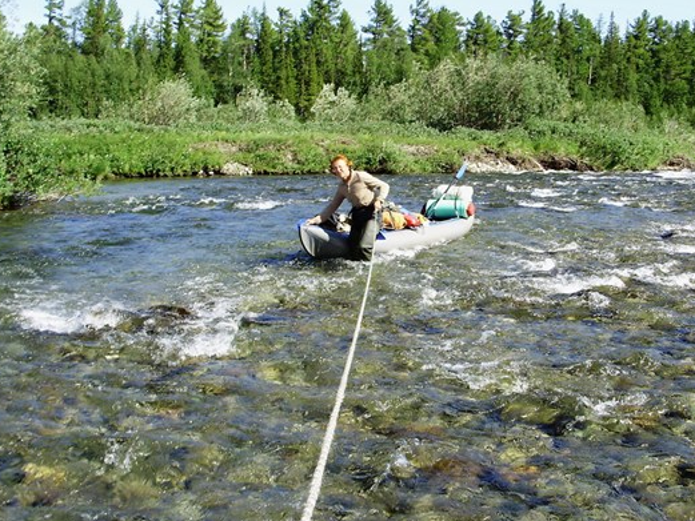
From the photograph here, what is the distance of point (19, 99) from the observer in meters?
16.9

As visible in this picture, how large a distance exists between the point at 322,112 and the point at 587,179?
29.7 meters

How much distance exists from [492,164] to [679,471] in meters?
29.4

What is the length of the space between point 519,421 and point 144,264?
312 inches

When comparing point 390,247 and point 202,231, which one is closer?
point 390,247

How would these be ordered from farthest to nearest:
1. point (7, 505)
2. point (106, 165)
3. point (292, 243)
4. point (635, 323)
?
1. point (106, 165)
2. point (292, 243)
3. point (635, 323)
4. point (7, 505)

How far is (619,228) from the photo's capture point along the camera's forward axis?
619 inches

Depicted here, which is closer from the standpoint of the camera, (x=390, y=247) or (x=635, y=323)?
(x=635, y=323)

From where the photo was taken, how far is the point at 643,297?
9489mm

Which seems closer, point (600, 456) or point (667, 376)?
point (600, 456)

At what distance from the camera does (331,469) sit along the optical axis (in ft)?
16.3

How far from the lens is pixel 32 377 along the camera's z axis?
6.56 m

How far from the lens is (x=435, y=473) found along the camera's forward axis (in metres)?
4.88

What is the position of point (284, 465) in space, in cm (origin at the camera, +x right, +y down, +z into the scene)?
(-45, 147, 503)

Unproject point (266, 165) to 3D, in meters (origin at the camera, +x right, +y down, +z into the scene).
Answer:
(-3.49, -4.06, 29.92)

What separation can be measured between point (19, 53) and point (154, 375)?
42.8ft

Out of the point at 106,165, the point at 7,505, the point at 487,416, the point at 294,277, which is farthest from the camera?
the point at 106,165

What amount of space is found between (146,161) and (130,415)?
23161 millimetres

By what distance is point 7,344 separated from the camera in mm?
7545

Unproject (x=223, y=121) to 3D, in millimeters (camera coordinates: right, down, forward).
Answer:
(-7745, -8669, 43590)

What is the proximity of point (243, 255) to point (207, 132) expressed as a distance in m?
21.9

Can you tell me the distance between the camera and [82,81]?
60789mm

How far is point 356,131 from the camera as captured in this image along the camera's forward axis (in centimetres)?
3991
